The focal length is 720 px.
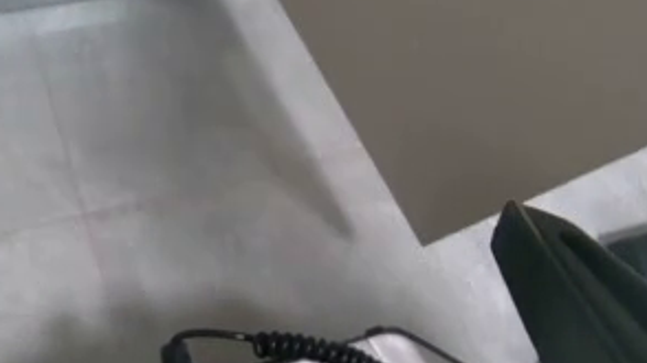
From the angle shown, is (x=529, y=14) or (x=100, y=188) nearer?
(x=529, y=14)

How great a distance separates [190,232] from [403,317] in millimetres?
280

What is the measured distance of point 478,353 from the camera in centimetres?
92.1

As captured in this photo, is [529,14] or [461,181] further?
[461,181]

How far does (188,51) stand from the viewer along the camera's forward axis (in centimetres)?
87.1

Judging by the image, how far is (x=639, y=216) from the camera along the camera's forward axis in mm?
1083

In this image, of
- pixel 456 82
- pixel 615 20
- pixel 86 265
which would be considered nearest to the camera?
pixel 615 20

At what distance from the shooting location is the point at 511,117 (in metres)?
0.613

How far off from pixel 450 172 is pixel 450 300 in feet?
0.942

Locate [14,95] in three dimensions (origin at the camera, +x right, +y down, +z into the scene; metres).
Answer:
(-0.341, -0.098, 0.768)

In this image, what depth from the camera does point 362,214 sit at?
910 mm

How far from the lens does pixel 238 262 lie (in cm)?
82.2

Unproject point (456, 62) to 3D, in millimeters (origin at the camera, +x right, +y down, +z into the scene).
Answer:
(105, -95, 637)

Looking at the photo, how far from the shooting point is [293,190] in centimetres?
88.0

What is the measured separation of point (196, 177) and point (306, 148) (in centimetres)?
14.6

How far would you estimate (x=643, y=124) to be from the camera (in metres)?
0.526

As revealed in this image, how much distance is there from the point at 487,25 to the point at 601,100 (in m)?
0.105

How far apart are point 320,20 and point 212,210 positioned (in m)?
0.237

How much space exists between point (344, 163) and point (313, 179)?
0.157ft

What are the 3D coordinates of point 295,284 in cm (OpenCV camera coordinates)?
(-3.2, 12.1, 84.6)

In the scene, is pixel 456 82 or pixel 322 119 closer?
pixel 456 82

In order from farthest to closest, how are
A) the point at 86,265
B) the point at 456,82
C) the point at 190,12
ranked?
the point at 190,12 > the point at 86,265 > the point at 456,82

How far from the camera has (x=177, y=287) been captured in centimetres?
78.2
